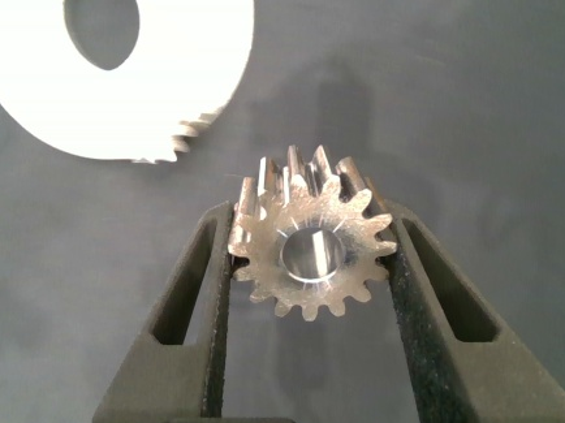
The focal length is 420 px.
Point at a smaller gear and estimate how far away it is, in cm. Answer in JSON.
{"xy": [309, 250], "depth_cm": 10.6}
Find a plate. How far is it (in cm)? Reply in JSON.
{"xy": [185, 90], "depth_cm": 21.1}
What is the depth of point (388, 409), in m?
0.256
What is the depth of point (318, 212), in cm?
9.9
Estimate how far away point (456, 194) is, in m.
0.215
